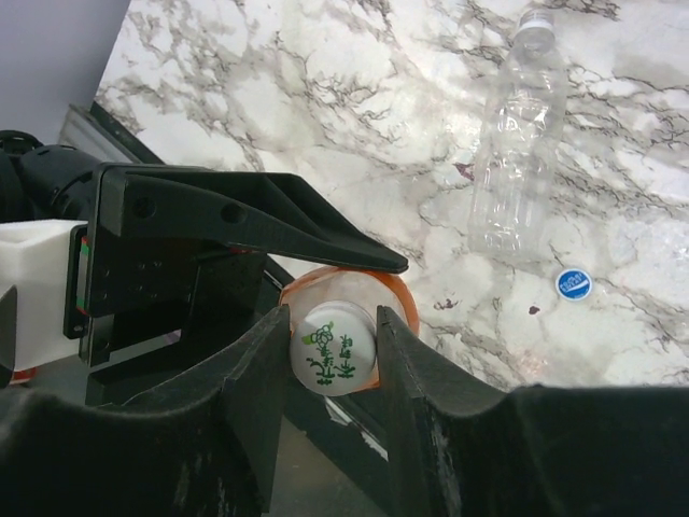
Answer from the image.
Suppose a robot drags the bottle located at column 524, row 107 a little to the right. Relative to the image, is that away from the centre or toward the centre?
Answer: Away from the centre.
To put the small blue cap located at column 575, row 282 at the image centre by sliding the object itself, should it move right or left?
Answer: Left.
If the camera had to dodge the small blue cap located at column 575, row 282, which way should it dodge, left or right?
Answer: Left.
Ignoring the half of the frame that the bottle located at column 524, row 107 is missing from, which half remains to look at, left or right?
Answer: Right.
